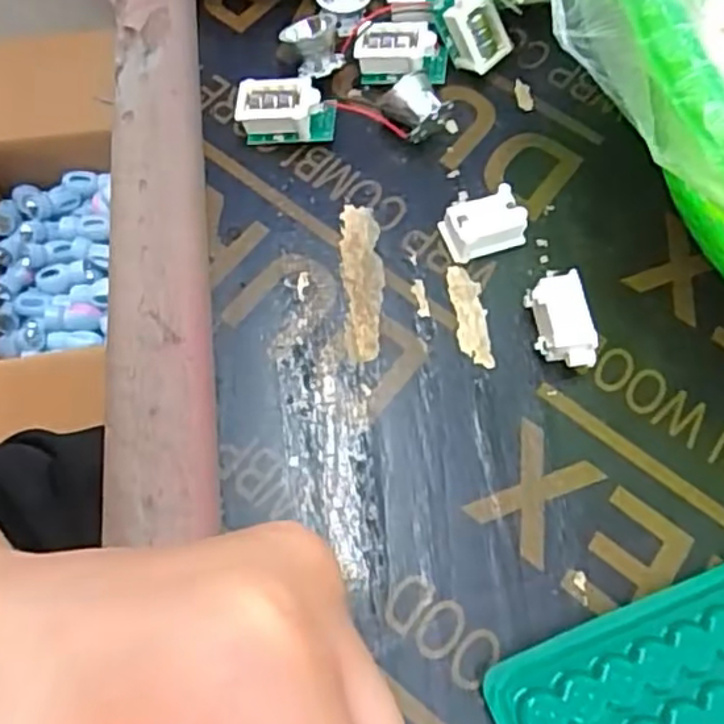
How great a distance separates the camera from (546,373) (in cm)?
25.2

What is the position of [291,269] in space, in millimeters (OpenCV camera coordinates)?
(-24, -33, 260)

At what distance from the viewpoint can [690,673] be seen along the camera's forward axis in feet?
0.72

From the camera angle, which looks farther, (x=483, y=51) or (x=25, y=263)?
(x=25, y=263)

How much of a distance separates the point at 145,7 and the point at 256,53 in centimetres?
4.7

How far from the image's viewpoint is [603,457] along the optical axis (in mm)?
243

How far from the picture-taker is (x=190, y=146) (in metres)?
0.26

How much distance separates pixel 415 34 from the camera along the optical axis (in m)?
0.28

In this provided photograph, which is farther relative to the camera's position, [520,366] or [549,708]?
[520,366]

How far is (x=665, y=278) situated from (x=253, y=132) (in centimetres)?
15.6

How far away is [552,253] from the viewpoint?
0.880 feet

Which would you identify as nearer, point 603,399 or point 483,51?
point 603,399

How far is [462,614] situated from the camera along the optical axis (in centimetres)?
22.6

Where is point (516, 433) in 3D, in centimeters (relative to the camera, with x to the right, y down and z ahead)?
(4.8, 2.1, 24.5)

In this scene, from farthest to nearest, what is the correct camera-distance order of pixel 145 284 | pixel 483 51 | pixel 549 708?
pixel 483 51 > pixel 145 284 > pixel 549 708

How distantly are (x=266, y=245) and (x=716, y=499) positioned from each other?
6.48 inches

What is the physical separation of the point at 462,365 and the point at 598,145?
0.10m

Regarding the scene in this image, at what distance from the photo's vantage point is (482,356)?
0.830 ft

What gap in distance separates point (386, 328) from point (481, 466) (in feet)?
0.17

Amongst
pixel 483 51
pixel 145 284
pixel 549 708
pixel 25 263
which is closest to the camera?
pixel 549 708

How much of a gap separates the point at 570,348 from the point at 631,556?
0.06m

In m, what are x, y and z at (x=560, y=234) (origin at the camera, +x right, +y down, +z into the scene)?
(0.070, -0.046, 0.271)

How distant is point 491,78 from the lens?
29.2 cm
